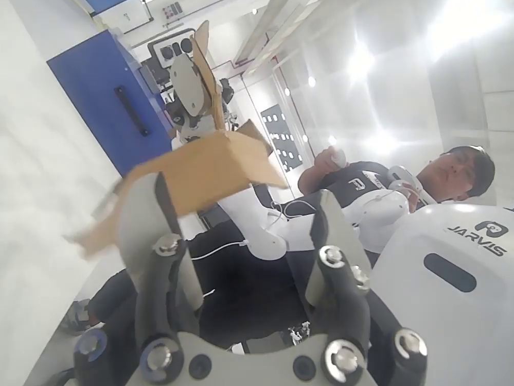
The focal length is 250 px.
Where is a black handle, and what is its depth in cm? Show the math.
Pixel: (120, 89)
Endpoints: (117, 87), (146, 136)
Span in pixels = √((146 − 117)² + (136 − 87)²) = 57 px
Actual span ≈ 13.9 cm
Depth = focal length × actual span / span in pixels = 250 × 13.9 / 57 = 61.0 cm
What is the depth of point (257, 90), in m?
7.79
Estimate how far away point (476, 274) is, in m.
0.28
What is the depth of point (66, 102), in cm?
52.5
